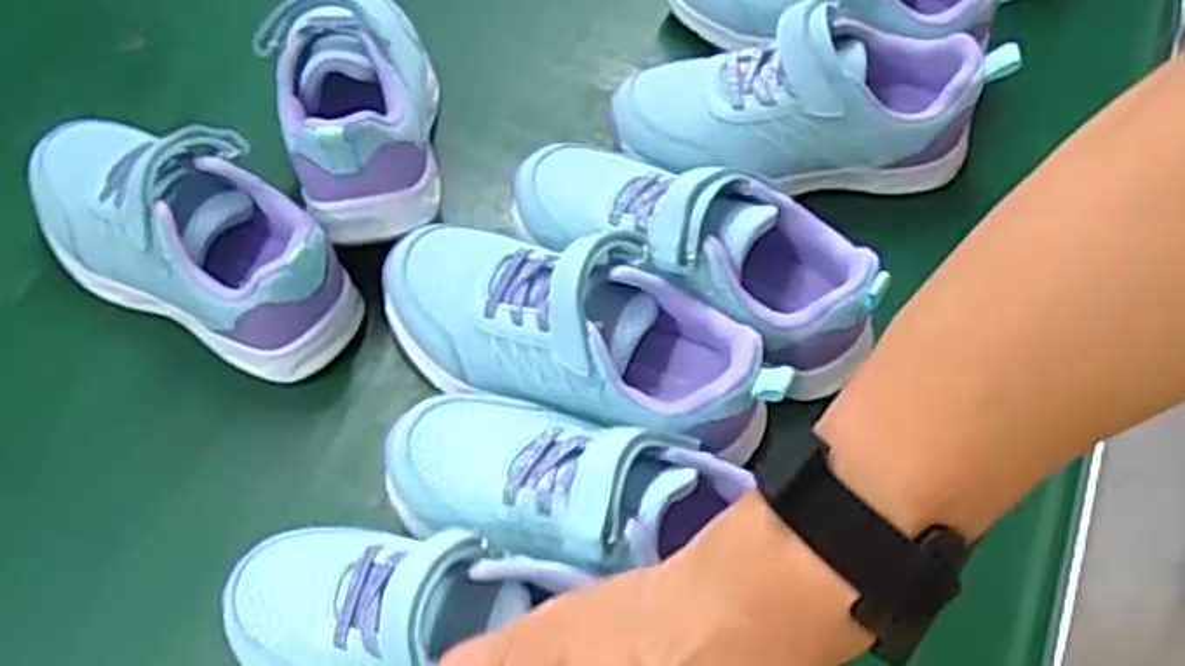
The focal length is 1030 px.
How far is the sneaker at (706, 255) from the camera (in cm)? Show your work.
Edge pixels: (541, 147), (871, 347)
Real size parallel to the image plane ≈ 18.1 cm
Size in the image = sqrt((871 - 541)^2 + (347 - 147)^2) = 386 px
Depth = focal length * real size / size in the image = 1030 * 18.1 / 386 = 48.3 cm
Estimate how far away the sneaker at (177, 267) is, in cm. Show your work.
Edge pixels: (31, 149), (362, 320)
Real size parallel to the image plane ≈ 17.7 cm
Size in the image = sqrt((362 - 31)^2 + (320 - 149)^2) = 373 px
Depth = focal length * real size / size in the image = 1030 * 17.7 / 373 = 48.9 cm
